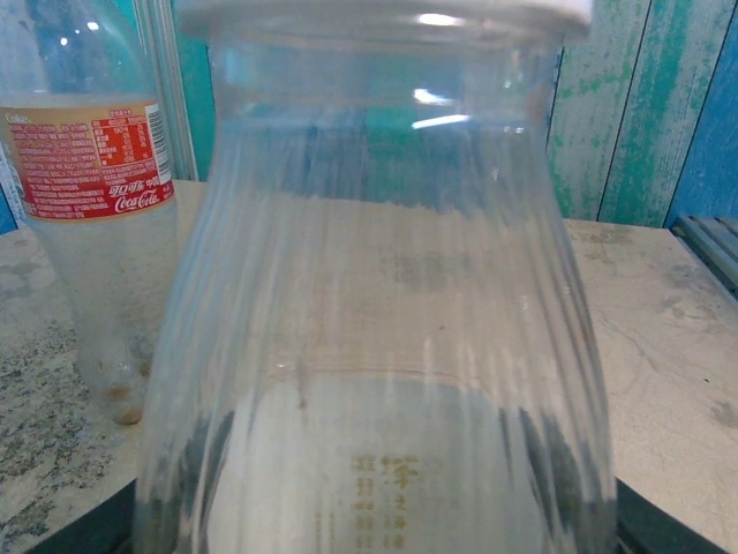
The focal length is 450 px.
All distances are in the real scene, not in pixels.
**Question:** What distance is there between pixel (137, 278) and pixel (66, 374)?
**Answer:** The distance from pixel (137, 278) to pixel (66, 374) is 11.7 centimeters.

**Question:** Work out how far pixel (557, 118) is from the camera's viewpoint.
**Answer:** The estimated depth of pixel (557, 118) from the camera is 55.7 centimeters.

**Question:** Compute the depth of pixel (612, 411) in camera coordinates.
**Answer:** The camera depth at pixel (612, 411) is 25.7 centimeters.

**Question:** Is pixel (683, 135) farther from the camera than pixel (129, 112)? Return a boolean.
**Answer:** True

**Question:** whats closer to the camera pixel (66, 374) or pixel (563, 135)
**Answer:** Between pixel (66, 374) and pixel (563, 135), the one closer to the camera is pixel (66, 374).

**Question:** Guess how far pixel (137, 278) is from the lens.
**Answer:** By my estimate, pixel (137, 278) is 21.4 centimeters from the camera.

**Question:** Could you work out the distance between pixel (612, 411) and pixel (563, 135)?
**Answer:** Measured point to point, pixel (612, 411) and pixel (563, 135) are 41.3 centimeters apart.

